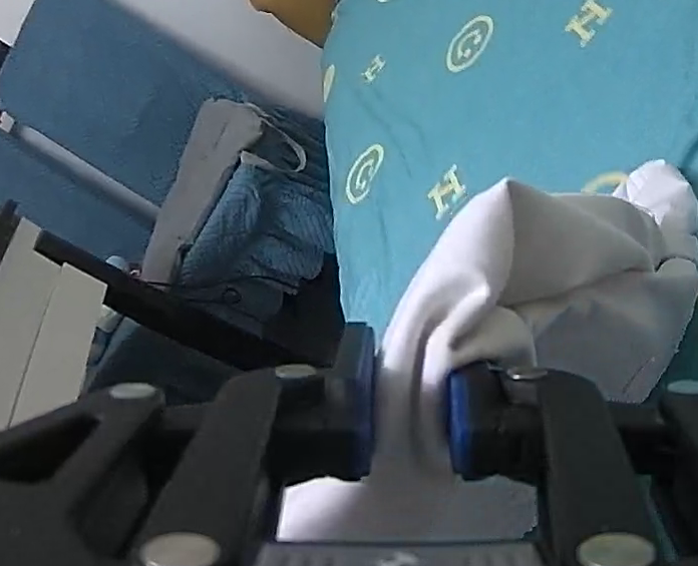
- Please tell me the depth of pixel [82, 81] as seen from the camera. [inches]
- 59.0 inches
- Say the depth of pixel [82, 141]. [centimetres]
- 157.3 centimetres
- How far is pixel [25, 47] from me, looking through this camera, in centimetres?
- 144.8 centimetres
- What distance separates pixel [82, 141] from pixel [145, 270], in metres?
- 0.378 metres
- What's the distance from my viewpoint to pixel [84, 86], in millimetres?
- 1504 millimetres
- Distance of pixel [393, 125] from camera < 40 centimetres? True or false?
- false
